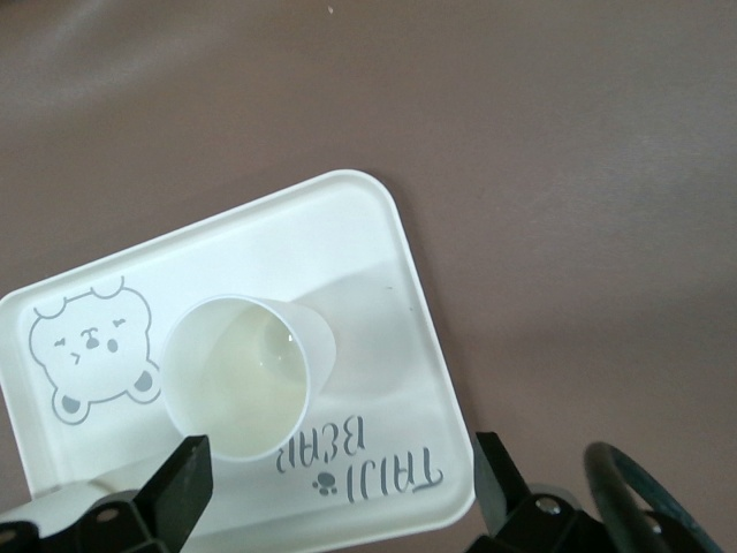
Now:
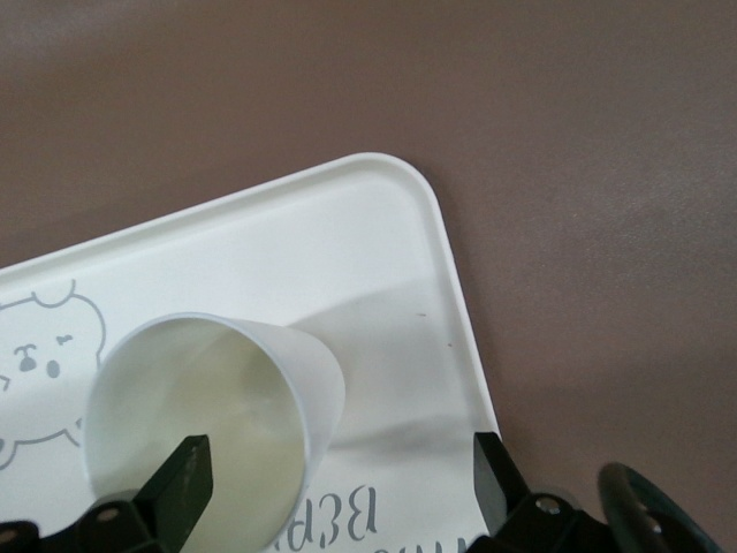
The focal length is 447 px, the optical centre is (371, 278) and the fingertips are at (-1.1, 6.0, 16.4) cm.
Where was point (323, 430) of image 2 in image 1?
[320, 376]
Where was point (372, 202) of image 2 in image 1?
[347, 206]
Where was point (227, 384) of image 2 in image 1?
[250, 346]
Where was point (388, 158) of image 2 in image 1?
[356, 173]
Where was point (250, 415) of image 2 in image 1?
[266, 368]
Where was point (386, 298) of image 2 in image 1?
[362, 277]
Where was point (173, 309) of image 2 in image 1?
[205, 294]
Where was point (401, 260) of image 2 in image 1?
[371, 249]
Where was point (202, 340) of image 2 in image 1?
[229, 315]
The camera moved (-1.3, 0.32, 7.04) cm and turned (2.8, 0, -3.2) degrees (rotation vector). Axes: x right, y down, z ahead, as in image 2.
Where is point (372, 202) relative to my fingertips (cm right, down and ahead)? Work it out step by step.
Match in image 1: (347, 206)
Lens distortion: small
Corrected for the turn = (347, 206) rotated by (-2.8, 0, 3.2) degrees = (351, 227)
Disparity in y = 227 - 202 = 25 px
Pixels from centre = 227 - 278 = -51 px
Depth = (focal length * move down - pixels from centre * move ahead) / disparity = (447 * 0.32 - (-51) * 7.04) / 25 = (143.04 - (-359.04)) / 25 = 502.08 / 25 = 20.1 cm
Right of the camera = (x - centre x) * depth / focal length = (372 - 371) * 20.1 / 447 = 0.0 cm
Down from the camera = (y - centre y) * depth / focal length = (202 - 278) * 20.1 / 447 = -3.4 cm
Offset = (right, down, depth) - fingertips = (0.0, -3.4, 20.1) - (-1.1, 6.0, 16.4) = (1.1, -9.4, 3.7) cm
Between the fingers? no
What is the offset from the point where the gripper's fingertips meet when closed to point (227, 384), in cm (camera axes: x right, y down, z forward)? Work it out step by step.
Match in image 1: (250, 346)
Lens distortion: small
Corrected for the turn = (250, 346) rotated by (-2.8, 0, 3.2) degrees = (245, 362)
Disparity in y = 362 - 384 = -22 px
Pixels from centre = 362 - 278 = 84 px
Depth = (focal length * move down - pixels from centre * move ahead) / disparity = (447 * 0.32 - 84 * 7.04) / (-22) = (143.04 - 591.36) / (-22) = -448.32 / (-22) = 20.4 cm
Right of the camera = (x - centre x) * depth / focal length = (227 - 371) * 20.4 / 447 = -6.6 cm
Down from the camera = (y - centre y) * depth / focal length = (384 - 278) * 20.4 / 447 = 4.8 cm
Offset = (right, down, depth) - fingertips = (-6.6, 4.8, 20.4) - (-1.1, 6.0, 16.4) = (-5.5, -1.2, 4.0) cm
Between the fingers? no
